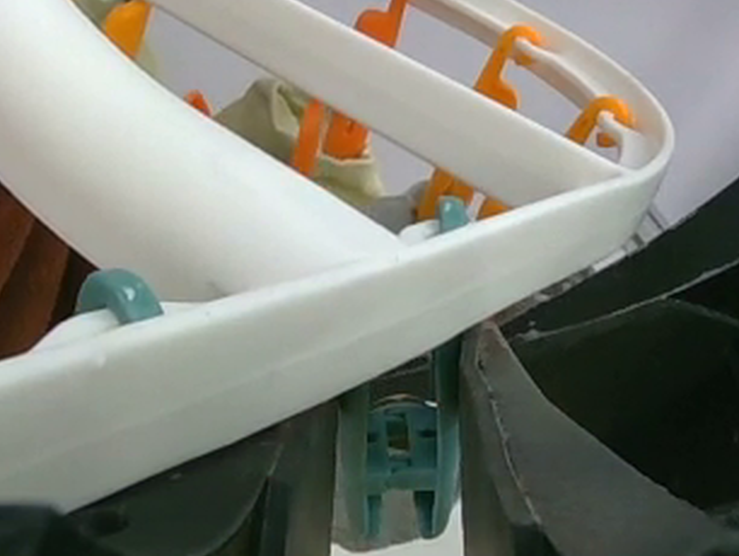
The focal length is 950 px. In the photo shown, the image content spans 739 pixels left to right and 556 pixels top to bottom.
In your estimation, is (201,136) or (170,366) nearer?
(170,366)

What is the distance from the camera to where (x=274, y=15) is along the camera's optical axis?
0.639ft

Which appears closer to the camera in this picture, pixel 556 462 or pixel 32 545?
pixel 32 545

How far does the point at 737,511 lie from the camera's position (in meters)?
0.18

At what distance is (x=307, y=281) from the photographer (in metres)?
0.10

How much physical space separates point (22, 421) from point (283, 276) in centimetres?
3.6

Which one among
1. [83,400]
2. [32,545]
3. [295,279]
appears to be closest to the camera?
[32,545]

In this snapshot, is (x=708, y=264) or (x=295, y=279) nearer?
(x=295, y=279)

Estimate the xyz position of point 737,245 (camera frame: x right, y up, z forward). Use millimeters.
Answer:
(70, 6, 178)

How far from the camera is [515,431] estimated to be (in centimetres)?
10.0

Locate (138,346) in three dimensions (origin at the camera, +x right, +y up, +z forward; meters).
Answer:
(-0.021, -0.006, 0.089)

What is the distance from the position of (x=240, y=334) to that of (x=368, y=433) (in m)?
0.05

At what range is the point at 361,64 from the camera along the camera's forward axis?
0.18 metres

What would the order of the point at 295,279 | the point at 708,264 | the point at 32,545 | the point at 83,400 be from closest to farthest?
the point at 32,545 → the point at 83,400 → the point at 295,279 → the point at 708,264

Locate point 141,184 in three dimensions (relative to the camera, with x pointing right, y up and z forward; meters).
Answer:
(-0.027, 0.011, 0.110)

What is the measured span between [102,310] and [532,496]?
0.05 m

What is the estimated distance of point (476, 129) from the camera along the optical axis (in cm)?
17.5

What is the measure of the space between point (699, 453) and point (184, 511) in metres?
0.15

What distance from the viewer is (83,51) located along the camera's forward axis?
0.382 ft

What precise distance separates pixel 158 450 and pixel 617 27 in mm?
765

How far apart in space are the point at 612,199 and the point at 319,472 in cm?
7.4

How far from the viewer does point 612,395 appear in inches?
7.53

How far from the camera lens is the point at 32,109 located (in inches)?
4.41
